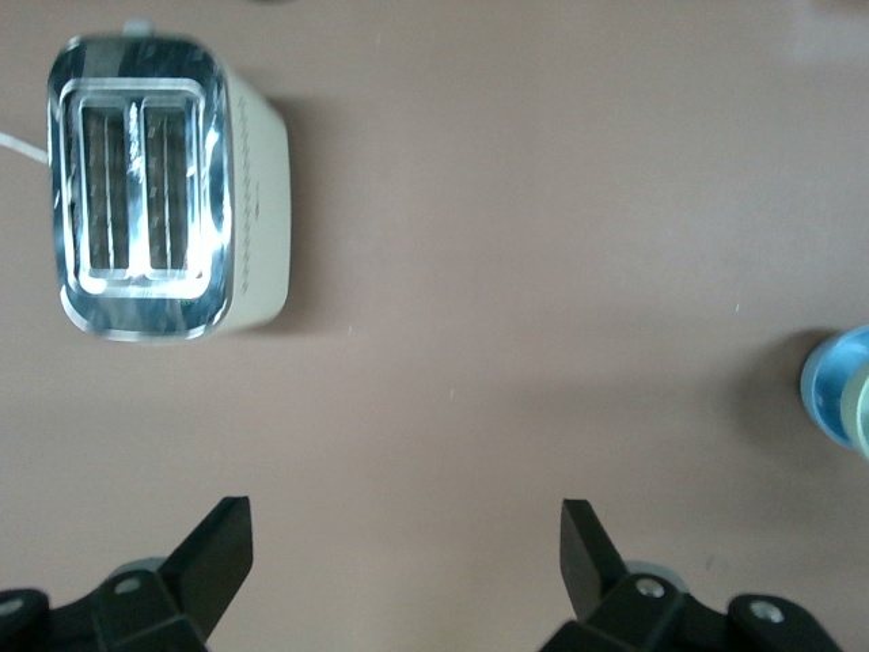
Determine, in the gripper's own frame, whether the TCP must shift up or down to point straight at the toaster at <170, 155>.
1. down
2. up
2.
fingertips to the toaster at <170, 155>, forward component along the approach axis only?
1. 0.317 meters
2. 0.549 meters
1.
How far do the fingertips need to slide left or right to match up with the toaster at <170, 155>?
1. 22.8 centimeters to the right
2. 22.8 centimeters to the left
2.
